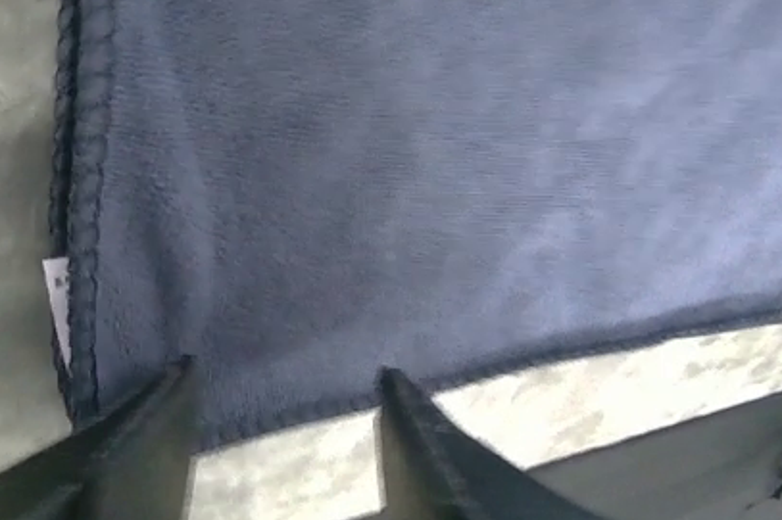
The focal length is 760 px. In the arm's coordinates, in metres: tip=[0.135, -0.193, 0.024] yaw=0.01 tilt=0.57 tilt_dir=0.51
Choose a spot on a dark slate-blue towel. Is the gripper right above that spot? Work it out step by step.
Dark slate-blue towel: at (448, 104)
Going straight down, the gripper lands at: (252, 335)
Error right in the picture ≈ 0.044 m
Error up in the picture ≈ 0.045 m
Picture right, in the arm's axes = (cos(yaw), sin(yaw)) = (cos(0.01), sin(0.01)) = (1.000, 0.010)
Picture up, in the arm's axes = (-sin(yaw), cos(yaw)) = (-0.010, 1.000)
Move = error right * picture right + error up * picture up = 0.044 * (1.000, 0.010) + 0.045 * (-0.010, 1.000) = (0.044, 0.045) m
New position = tip + move = (0.135, -0.193) + (0.044, 0.045) = (0.179, -0.148) m
Length of the move = sqrt(0.044^2 + 0.045^2) = 0.063 m
Lined up (within 0.02 m)? 0.063 >= 0.02, so no
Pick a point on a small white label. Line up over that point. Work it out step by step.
Small white label: at (56, 267)
Going straight down, the gripper lands at: (252, 335)
Error right in the picture ≈ -0.036 m
Error up in the picture ≈ 0.029 m
Picture right, in the arm's axes = (cos(yaw), sin(yaw)) = (cos(0.01), sin(0.01)) = (1.000, 0.010)
Picture up, in the arm's axes = (-sin(yaw), cos(yaw)) = (-0.010, 1.000)
Move = error right * picture right + error up * picture up = -0.036 * (1.000, 0.010) + 0.029 * (-0.010, 1.000) = (-0.036, 0.029) m
New position = tip + move = (0.135, -0.193) + (-0.036, 0.029) = (0.099, -0.164) m
Length of the move = sqrt((-0.036)^2 + 0.029^2) = 0.046 m
Lined up before moving (within 0.02 m)? 0.046 >= 0.02, so no
